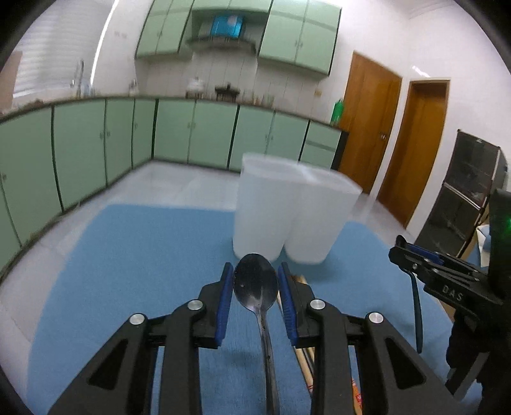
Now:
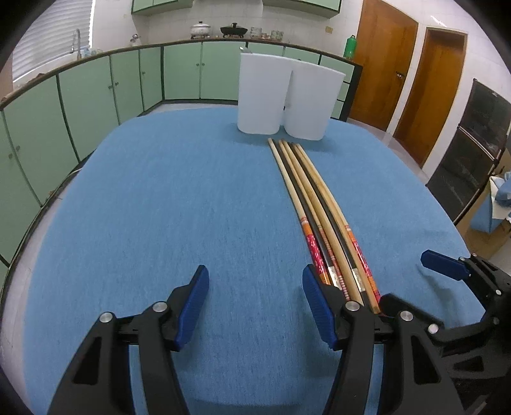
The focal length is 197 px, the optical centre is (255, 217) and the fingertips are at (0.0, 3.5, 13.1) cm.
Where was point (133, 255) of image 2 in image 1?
out of view
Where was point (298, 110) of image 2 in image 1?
[305, 235]
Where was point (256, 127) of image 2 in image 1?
[254, 249]
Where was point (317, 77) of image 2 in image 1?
[327, 199]
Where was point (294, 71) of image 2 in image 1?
[304, 194]
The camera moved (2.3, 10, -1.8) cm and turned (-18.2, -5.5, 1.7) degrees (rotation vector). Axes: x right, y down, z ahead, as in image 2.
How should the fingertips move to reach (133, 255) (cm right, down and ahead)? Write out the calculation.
Same point in image 1: out of view, so can't triangulate
Depth by eye ≈ 12.9 cm
Right of the camera ≈ -9.4 cm
Down from the camera ≈ 2.9 cm
From the fingertips = (right, down, depth) - fingertips = (-9.4, 2.9, 12.9) - (0.0, 3.5, 13.1) = (-9.4, -0.6, -0.2) cm
If I closed now, would that point be between the fingertips? no
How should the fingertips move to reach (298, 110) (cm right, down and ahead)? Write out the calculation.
Same point in image 1: (305, 235)
Lens distortion: too large to triangulate
Depth by eye ≈ 25.3 cm
Right of the camera ≈ 6.4 cm
Down from the camera ≈ -15.6 cm
From the fingertips = (right, down, depth) - fingertips = (6.4, -15.6, 25.3) - (0.0, 3.5, 13.1) = (6.4, -19.1, 12.2) cm
If I closed now, would that point be between the fingertips? no
